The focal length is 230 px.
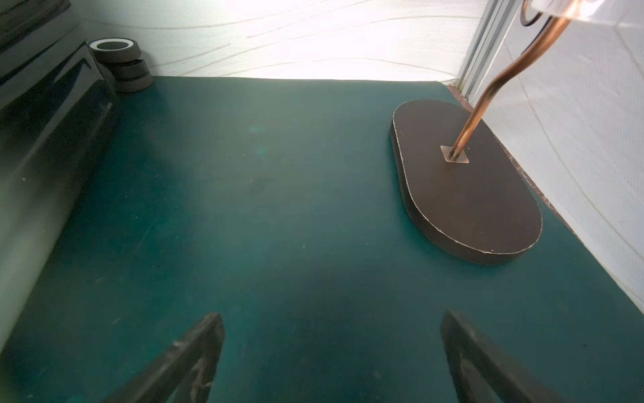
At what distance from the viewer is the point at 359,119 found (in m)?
0.325

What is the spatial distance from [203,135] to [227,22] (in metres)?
0.178

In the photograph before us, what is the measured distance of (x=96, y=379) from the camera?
0.134 metres

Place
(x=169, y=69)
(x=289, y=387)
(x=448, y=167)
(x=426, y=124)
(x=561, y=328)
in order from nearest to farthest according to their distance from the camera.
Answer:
(x=289, y=387) < (x=561, y=328) < (x=448, y=167) < (x=426, y=124) < (x=169, y=69)

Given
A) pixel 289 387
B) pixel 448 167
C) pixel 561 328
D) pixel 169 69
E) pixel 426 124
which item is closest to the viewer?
pixel 289 387

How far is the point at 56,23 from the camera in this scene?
19.9 centimetres

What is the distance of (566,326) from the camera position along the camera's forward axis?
0.557 feet

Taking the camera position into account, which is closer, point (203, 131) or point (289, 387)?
point (289, 387)

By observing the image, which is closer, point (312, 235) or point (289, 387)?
point (289, 387)

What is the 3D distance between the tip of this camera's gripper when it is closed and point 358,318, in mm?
80

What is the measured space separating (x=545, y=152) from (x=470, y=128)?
15.7 cm

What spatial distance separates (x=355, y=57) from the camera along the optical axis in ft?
1.238

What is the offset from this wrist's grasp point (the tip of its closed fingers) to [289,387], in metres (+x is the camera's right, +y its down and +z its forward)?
(-0.020, 0.057, 0.044)

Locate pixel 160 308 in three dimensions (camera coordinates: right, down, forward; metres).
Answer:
(-0.115, 0.072, 0.160)

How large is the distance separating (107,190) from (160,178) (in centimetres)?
4.5

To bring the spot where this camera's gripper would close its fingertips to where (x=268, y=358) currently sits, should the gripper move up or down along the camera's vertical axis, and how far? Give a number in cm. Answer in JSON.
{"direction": "down", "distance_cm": 4.6}

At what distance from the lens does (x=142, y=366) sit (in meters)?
0.139

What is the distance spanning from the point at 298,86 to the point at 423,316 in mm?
355

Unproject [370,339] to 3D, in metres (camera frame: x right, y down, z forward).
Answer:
(0.034, 0.091, 0.158)

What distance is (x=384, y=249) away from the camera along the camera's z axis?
0.199m

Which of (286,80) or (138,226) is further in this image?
(286,80)

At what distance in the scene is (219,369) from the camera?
142mm

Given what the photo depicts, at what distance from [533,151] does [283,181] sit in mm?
339

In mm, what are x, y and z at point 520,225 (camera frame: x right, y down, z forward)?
(179, 21, 204)

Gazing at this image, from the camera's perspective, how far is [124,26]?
1.091ft

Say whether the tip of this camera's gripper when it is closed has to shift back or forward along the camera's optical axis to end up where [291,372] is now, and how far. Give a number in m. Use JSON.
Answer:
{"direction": "forward", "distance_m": 0.048}

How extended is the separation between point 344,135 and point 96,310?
278 mm
